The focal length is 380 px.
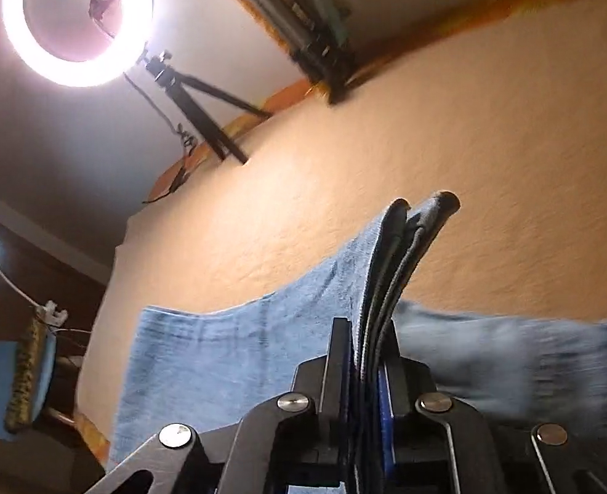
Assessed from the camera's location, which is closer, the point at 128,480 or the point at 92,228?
the point at 128,480

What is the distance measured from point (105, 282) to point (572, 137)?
6.911ft

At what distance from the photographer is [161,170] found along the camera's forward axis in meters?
0.853

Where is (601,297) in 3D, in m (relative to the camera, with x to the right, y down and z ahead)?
(0.155, 0.030, 0.153)

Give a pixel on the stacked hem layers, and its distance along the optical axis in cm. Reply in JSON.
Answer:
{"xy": [401, 245], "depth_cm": 11.3}

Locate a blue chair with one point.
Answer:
[1,387]

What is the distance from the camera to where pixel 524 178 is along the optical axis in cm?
21.8

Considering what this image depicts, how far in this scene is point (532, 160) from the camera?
0.218 m

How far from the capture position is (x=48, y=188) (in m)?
1.122

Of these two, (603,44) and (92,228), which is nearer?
(603,44)

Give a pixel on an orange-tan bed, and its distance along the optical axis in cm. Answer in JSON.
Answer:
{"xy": [567, 146], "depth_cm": 20.2}

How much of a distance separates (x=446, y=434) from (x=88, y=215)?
1.456m

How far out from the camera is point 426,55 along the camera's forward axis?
1.164 ft

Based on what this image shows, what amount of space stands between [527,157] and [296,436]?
0.237 m

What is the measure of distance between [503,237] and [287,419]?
19.2 cm

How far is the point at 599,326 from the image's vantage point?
0.125 m

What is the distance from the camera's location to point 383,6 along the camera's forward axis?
0.402 metres

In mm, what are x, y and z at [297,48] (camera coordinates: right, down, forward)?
(-14, -244, 423)

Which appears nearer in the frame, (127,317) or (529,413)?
(529,413)

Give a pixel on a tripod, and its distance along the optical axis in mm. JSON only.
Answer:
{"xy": [191, 109], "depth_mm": 486}

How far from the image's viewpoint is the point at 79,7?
0.418m
